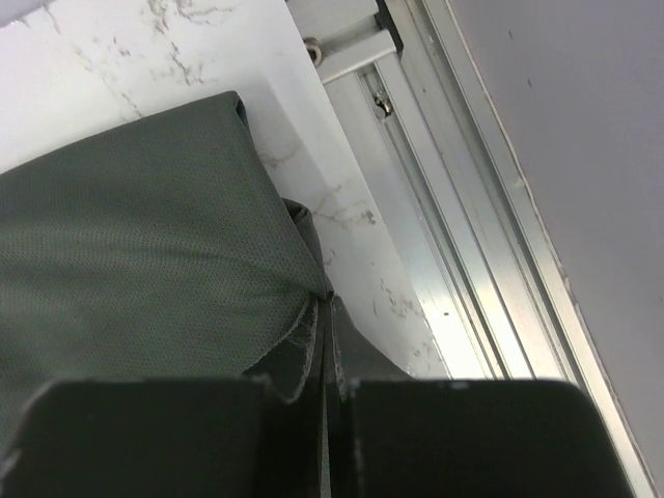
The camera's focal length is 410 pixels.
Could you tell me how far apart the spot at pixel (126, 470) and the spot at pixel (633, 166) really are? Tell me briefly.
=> I'd say 14.2 centimetres.
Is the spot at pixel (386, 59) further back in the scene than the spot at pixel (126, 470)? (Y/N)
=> Y.
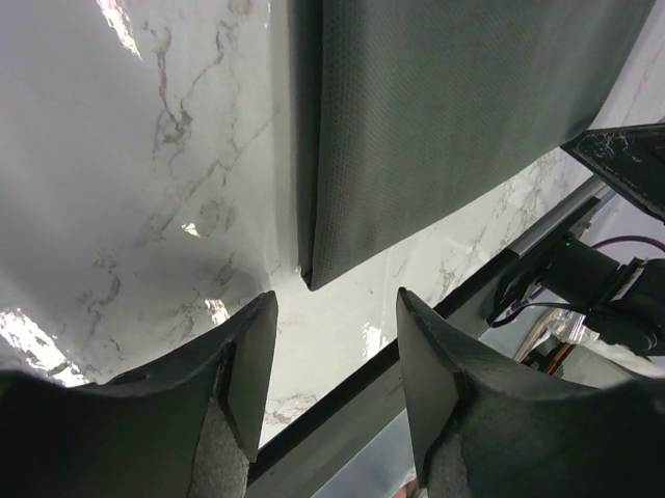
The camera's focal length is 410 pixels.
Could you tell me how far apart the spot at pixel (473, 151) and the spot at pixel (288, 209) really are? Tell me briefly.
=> I'd say 8.9 centimetres.
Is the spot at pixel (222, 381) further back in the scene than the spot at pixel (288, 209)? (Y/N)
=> N.
